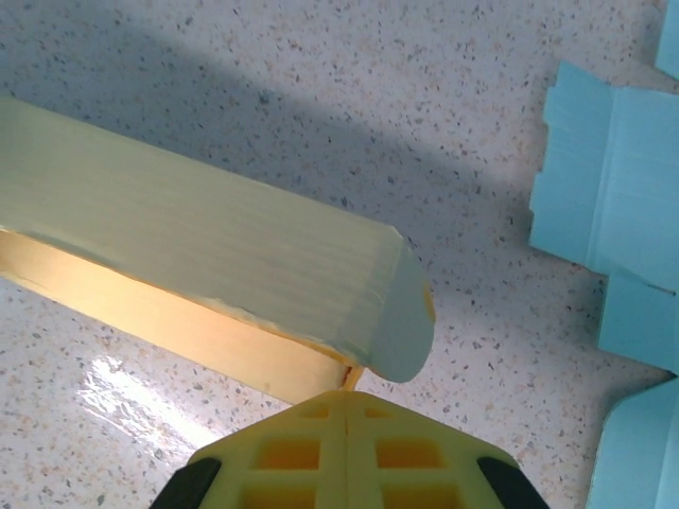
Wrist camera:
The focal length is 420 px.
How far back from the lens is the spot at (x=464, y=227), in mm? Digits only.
210
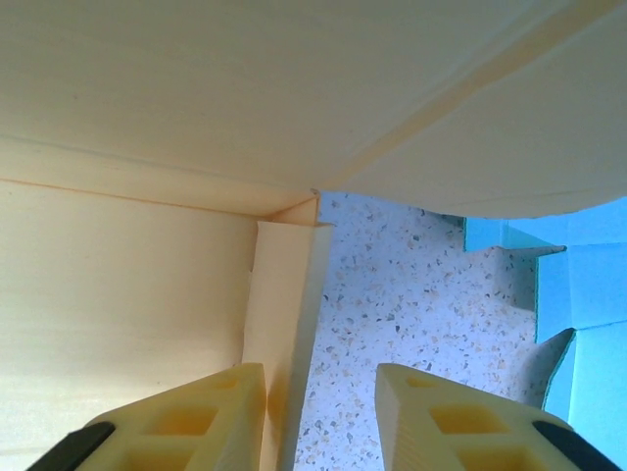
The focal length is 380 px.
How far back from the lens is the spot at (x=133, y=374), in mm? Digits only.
112
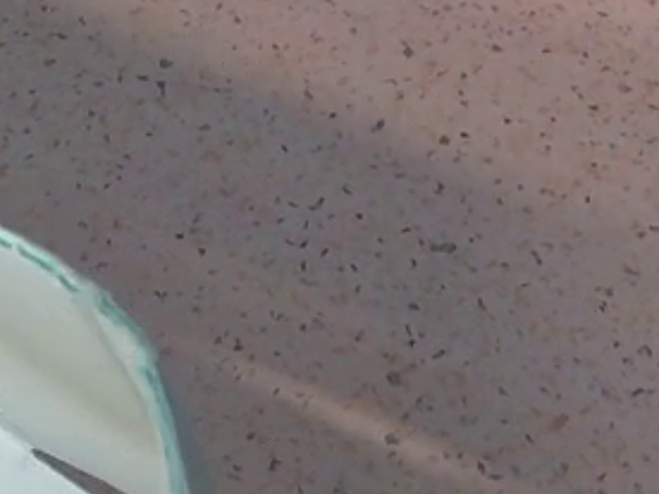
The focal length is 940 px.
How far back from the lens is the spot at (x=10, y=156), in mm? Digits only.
285
